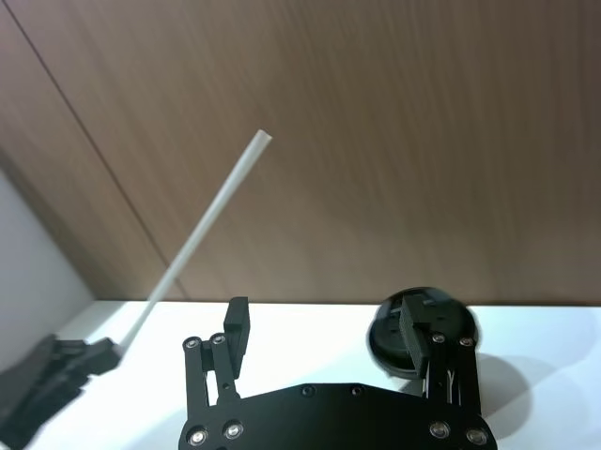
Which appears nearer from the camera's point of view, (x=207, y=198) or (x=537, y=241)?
(x=537, y=241)

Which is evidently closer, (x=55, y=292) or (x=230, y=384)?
(x=230, y=384)

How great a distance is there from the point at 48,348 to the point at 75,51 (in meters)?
0.417

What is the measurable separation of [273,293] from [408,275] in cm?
23.0

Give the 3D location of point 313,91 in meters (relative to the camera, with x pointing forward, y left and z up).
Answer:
(0.384, -0.012, 0.140)

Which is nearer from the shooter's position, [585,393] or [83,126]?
[585,393]

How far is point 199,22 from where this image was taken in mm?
398

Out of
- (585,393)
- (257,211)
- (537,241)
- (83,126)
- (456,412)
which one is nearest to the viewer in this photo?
(456,412)

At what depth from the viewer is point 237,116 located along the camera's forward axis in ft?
1.451

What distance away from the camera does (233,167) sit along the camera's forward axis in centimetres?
48.7

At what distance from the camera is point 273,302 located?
60.4cm

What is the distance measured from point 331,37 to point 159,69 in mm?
232

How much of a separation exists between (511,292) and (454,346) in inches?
12.55

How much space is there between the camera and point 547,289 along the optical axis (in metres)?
0.389

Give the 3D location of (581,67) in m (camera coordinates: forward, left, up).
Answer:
(0.280, -0.215, 0.121)

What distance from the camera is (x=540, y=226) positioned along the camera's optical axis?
0.358 metres

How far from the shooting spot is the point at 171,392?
506 millimetres

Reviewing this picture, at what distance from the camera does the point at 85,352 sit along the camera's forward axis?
0.269 m

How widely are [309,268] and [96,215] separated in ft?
1.471

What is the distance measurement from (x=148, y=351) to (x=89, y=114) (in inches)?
15.41

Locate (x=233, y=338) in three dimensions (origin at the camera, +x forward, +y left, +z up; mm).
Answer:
(151, 28, -47)

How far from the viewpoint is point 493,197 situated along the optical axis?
1.190 ft

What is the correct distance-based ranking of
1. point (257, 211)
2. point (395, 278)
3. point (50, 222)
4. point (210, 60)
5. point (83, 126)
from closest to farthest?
point (210, 60)
point (395, 278)
point (257, 211)
point (83, 126)
point (50, 222)
